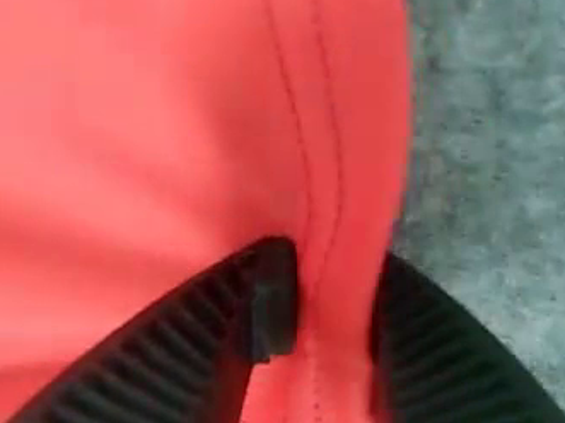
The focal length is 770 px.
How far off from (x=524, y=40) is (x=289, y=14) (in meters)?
0.033

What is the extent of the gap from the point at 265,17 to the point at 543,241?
2.17 inches

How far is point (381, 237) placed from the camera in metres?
0.117

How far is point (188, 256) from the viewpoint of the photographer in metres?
0.124

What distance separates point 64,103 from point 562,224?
7.7 centimetres

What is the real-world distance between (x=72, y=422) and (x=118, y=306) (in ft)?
0.125

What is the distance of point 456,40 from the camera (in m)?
0.104

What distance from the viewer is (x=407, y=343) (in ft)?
0.338

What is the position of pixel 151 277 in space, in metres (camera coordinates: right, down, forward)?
(-0.021, 0.010, 0.125)

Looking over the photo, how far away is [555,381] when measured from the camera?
0.430 ft

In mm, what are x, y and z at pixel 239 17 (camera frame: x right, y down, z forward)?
(-6, -27, 105)

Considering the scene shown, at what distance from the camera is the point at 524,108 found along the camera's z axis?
10.8cm

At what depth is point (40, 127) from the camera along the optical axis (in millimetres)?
115

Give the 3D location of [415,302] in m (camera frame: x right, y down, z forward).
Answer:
(0.019, 0.013, 0.110)

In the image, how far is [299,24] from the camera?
0.104 m

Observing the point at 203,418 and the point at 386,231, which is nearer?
the point at 203,418

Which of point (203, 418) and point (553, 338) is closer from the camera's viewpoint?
point (203, 418)

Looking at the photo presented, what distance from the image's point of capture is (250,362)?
0.385ft

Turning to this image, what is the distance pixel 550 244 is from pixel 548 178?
0.039 feet

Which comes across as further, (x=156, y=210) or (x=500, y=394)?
(x=156, y=210)

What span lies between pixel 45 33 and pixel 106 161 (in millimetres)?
20
